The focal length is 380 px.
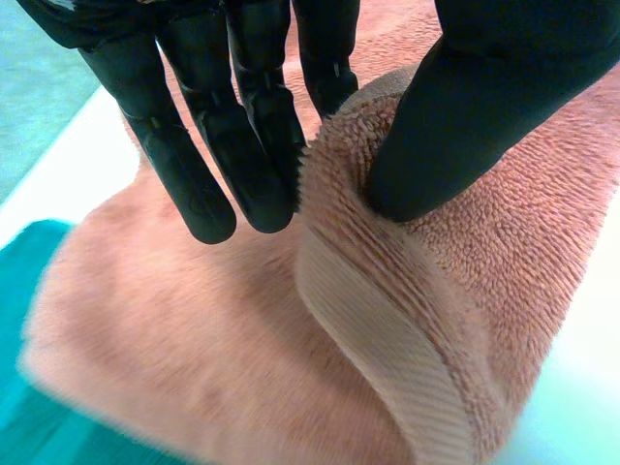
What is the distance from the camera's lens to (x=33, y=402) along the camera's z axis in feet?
0.70

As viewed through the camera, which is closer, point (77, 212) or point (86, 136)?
point (77, 212)

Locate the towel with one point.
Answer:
[368, 292]

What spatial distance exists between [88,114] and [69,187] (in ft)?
0.57

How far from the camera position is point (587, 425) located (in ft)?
0.57

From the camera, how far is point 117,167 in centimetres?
35.3

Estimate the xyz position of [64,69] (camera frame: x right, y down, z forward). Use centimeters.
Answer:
(-34.7, -23.5, 53.0)

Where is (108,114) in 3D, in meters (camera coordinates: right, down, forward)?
(-0.248, -0.148, 0.462)

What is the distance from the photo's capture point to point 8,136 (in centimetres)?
50.2

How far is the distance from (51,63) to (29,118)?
0.08m

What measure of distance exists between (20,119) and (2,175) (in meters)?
0.08

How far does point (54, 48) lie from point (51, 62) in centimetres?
1.9

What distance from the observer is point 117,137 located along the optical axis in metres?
0.40

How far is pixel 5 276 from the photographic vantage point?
32.2 centimetres

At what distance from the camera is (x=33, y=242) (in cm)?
32.6

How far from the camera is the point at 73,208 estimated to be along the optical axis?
358mm

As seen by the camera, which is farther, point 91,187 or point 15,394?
point 91,187

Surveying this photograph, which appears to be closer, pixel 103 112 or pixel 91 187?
pixel 91 187
